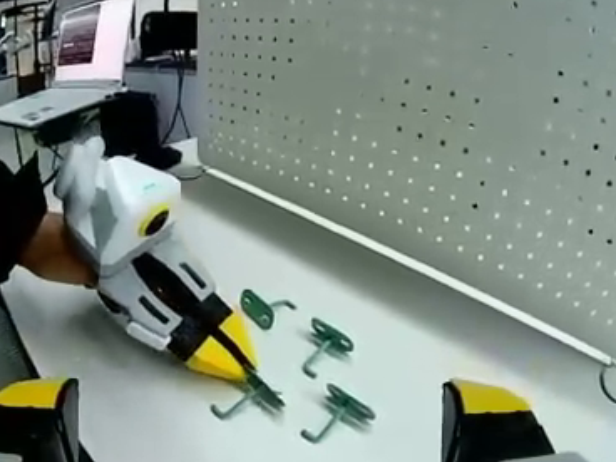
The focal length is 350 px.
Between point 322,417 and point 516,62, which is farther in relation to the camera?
point 516,62

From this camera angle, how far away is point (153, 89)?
240.5 cm

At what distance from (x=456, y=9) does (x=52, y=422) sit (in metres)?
0.392

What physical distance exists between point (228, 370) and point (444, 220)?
0.874 feet

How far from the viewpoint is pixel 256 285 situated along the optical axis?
35.3 cm

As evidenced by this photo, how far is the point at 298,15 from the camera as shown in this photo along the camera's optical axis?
369 millimetres

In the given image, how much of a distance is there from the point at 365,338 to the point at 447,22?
1.005 feet

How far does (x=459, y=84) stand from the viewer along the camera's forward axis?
301mm

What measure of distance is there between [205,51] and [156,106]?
231.8 cm

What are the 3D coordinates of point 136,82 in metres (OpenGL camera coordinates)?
(-1.355, 1.208, -2.436)

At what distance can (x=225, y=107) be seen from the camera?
49.8 centimetres

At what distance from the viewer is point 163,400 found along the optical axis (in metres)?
0.223

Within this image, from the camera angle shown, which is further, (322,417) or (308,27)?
(308,27)

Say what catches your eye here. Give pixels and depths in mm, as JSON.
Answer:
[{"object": "pegboard", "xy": [486, 92], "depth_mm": 288}]

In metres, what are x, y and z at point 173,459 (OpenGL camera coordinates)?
(-0.082, -0.153, -0.185)

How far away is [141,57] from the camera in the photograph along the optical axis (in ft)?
8.464

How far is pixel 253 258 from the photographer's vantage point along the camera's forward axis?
1.281 feet

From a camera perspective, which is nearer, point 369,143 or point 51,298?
point 51,298
